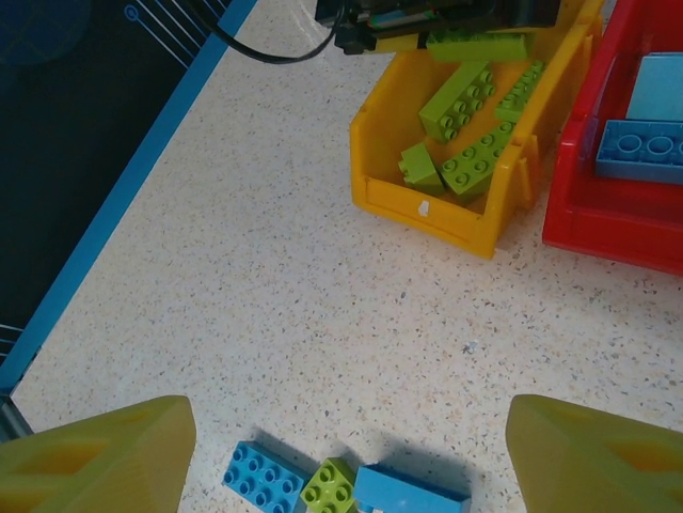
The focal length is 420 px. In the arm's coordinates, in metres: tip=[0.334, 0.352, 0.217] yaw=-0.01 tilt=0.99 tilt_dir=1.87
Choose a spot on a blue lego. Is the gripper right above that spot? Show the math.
Blue lego: pixel (265, 478)
Where the gripper would land: (487, 448)
Error right in the picture ≈ -0.149 m
Error up in the picture ≈ -0.015 m
Picture right, in the arm's axes = (cos(yaw), sin(yaw)) = (cos(-0.01), sin(-0.01)) = (1.000, -0.010)
Picture up, in the arm's axes = (-sin(yaw), cos(yaw)) = (0.010, 1.000)
Move = error right · picture right + error up · picture up = -0.149 · (1.000, -0.010) + (-0.015) · (0.010, 1.000) = (-0.149, -0.014) m
New position = tip + move = (0.334, 0.352) + (-0.149, -0.014) = (0.185, 0.338) m
Distance to move = √((-0.149)² + (-0.014)²) = 0.150 m
Lined up (within 0.02 m)? 0.150 ≥ 0.02, so no
